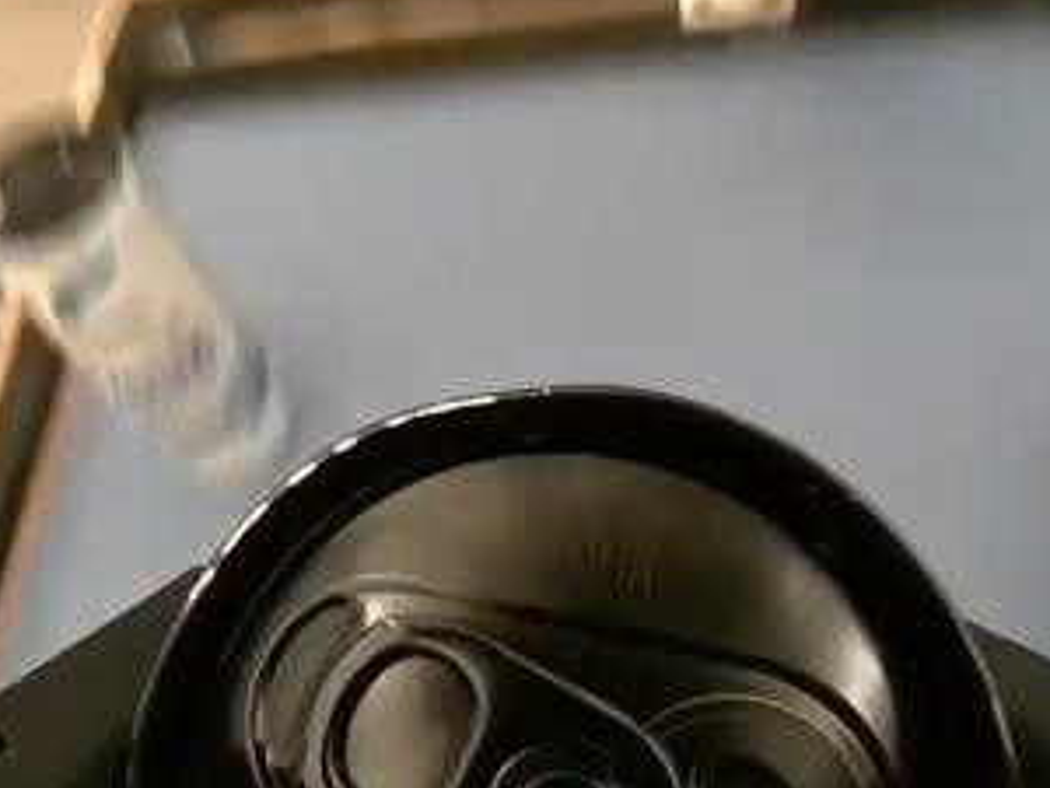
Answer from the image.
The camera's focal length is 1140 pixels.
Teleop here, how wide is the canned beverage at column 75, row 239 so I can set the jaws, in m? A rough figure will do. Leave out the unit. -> 0.05
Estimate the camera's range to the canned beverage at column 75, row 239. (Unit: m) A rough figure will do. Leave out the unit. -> 0.34
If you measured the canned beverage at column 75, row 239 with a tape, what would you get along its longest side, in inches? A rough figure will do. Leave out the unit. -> 6
